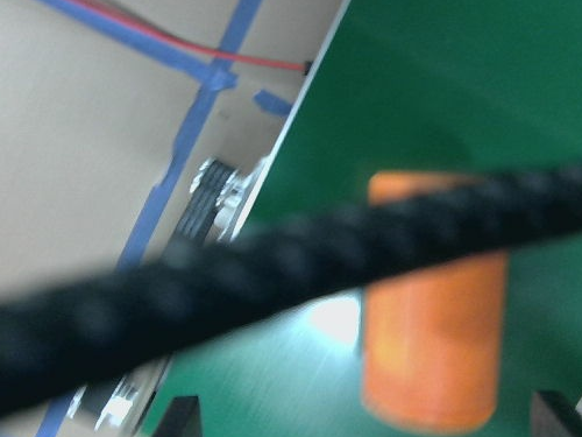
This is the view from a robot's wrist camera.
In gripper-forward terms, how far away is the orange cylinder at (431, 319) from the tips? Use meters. 0.021 m or so.
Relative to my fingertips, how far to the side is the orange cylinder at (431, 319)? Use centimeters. 2.4 cm right.
